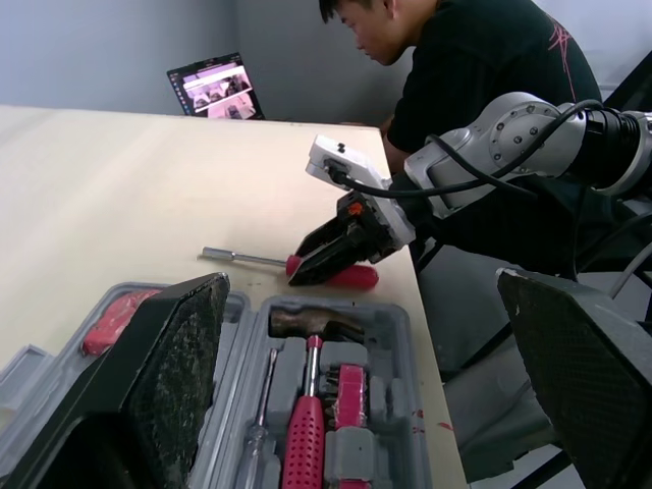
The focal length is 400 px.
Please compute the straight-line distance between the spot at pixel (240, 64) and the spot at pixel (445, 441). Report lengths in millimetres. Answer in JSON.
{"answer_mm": 1133}
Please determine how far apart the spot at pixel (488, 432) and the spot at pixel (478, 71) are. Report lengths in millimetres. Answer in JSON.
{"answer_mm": 605}
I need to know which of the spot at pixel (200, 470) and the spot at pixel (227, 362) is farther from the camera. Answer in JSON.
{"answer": "spot at pixel (227, 362)"}
